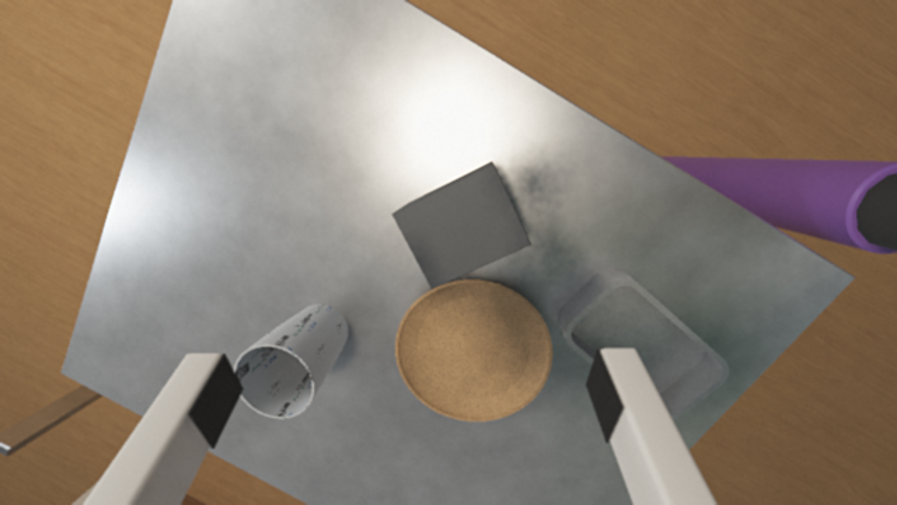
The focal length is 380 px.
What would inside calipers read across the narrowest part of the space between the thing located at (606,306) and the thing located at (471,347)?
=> 1.4 centimeters
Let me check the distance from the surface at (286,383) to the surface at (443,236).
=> 25.3 centimeters
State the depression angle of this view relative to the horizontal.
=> 74°
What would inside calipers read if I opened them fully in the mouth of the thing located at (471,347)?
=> 18.0 centimeters
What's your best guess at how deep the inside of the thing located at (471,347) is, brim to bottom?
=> 1.2 centimeters
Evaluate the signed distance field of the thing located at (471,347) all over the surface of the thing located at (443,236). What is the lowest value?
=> 2.1 centimeters
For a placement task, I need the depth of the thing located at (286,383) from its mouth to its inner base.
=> 10.7 centimeters
